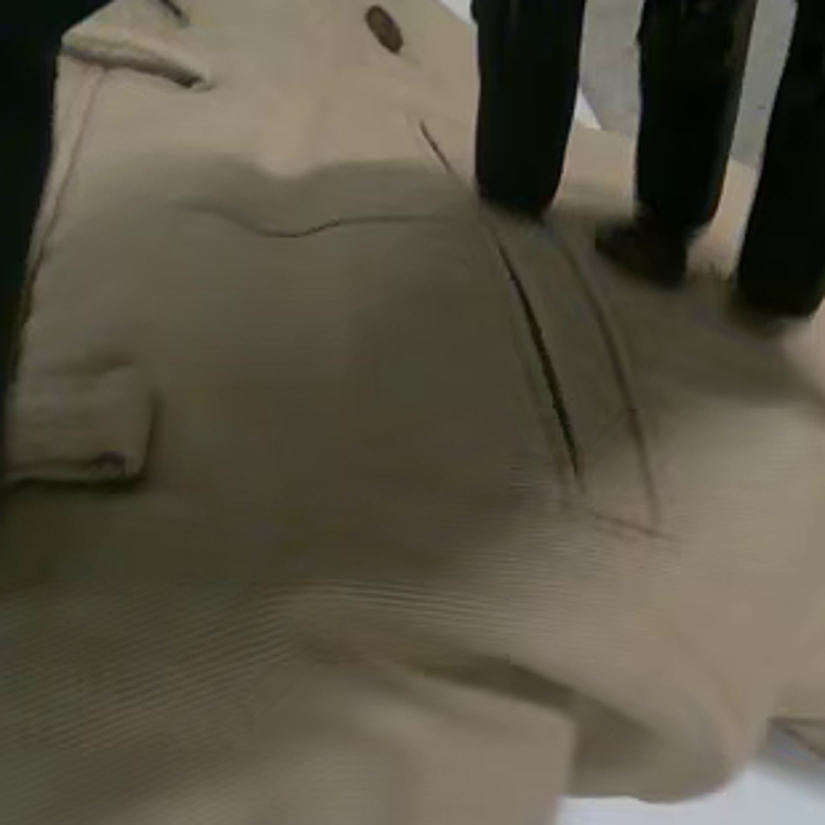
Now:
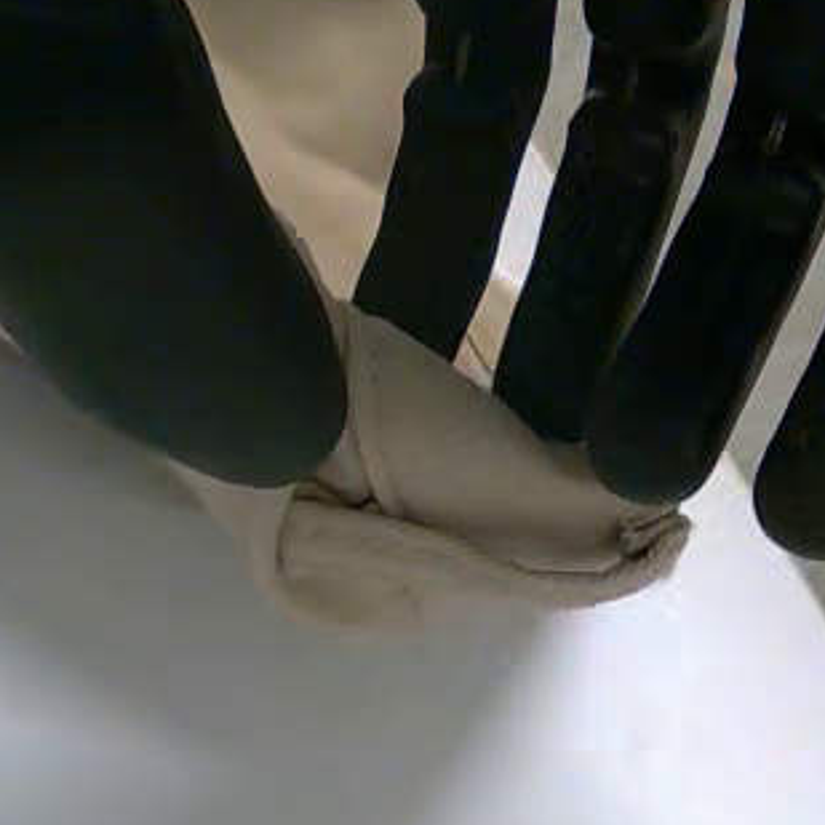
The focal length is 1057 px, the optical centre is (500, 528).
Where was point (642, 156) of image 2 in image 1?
moved
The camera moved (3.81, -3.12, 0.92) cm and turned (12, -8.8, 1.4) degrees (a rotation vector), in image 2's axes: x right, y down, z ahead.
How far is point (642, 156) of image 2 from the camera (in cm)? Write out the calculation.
In image 1: it moved, so can't triangulate
Estimated depth ≈ 14.5 cm
